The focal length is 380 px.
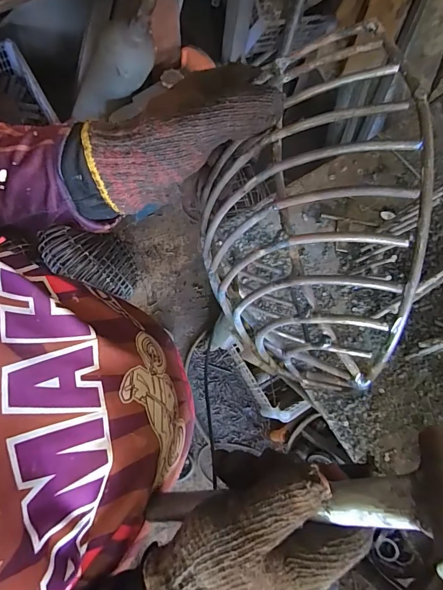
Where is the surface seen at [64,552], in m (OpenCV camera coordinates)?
(-0.098, 0.156, 0.225)

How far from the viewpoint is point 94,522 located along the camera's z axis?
0.871 feet

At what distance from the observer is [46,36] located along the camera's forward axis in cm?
138.4

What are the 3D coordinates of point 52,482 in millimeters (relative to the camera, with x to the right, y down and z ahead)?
(-108, 116, 228)

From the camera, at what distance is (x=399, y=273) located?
496 mm

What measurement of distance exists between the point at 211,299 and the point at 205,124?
44.94 inches

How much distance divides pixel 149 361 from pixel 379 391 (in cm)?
28.5

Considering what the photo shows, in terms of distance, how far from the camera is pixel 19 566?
180 mm

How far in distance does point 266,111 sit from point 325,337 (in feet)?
0.440

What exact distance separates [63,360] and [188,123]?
0.181 meters

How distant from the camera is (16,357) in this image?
0.732ft

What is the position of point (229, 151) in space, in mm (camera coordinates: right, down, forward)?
(2, -98, 254)

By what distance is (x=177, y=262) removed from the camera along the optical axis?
4.623 feet

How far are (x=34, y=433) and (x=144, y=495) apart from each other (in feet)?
0.383

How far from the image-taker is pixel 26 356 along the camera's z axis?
9.11 inches

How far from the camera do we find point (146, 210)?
4.628ft

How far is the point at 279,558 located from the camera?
0.221 metres
